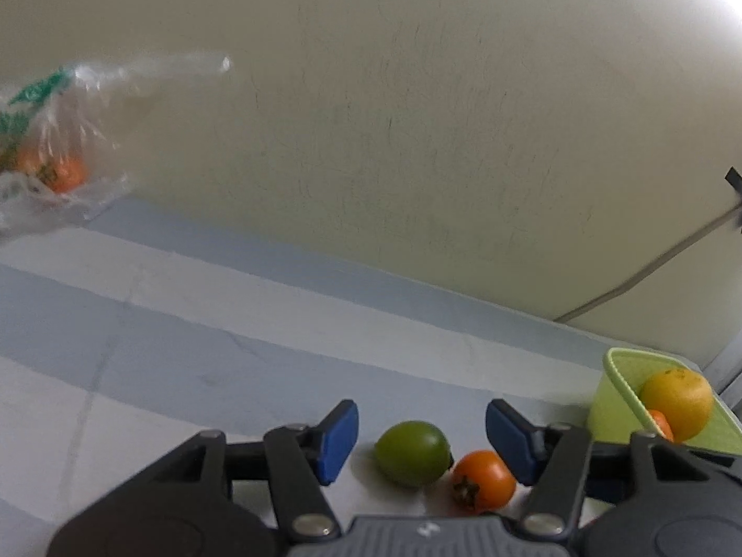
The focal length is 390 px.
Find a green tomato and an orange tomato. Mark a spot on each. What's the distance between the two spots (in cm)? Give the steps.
Green tomato: at (414, 452), depth: about 15.0 cm
Orange tomato: at (484, 480), depth: about 15.2 cm
Offset in the image plane: about 3.3 cm
Depth offset = 15.2 - 15.0 = 0.2 cm
Distance = sqrt(offset in the image plane^2 + depth offset^2) = sqrt(3.3^2 + 0.2^2) = 3.3 cm
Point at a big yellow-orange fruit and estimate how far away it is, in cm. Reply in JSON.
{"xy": [676, 403], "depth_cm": 25.1}
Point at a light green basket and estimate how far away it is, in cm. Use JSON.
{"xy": [615, 393], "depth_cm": 22.4}
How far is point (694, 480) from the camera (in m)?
0.065
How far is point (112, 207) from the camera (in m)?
0.203
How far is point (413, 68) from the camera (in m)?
0.221
